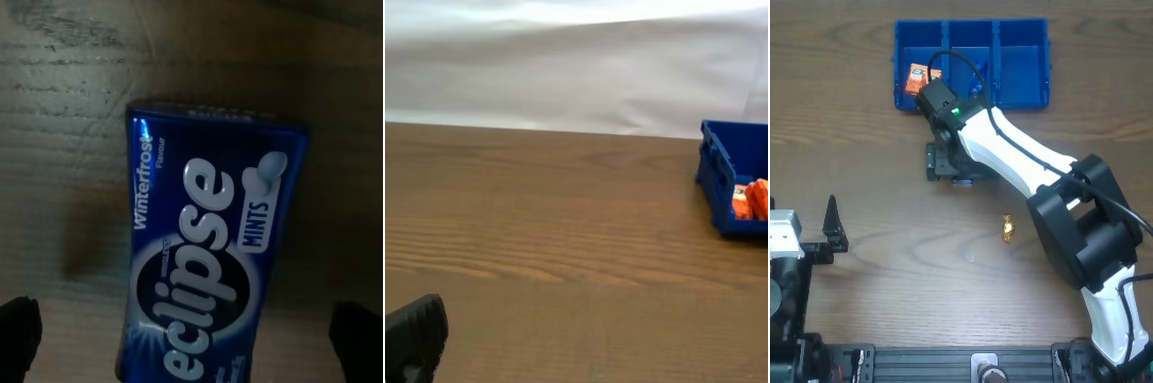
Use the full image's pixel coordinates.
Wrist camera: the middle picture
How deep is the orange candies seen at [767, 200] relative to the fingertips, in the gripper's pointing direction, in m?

0.272 metres

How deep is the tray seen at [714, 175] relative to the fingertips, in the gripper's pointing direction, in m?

0.311 metres

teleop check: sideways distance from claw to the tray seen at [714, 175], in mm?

109 millimetres to the right

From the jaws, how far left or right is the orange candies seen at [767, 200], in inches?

6.3 inches to the right

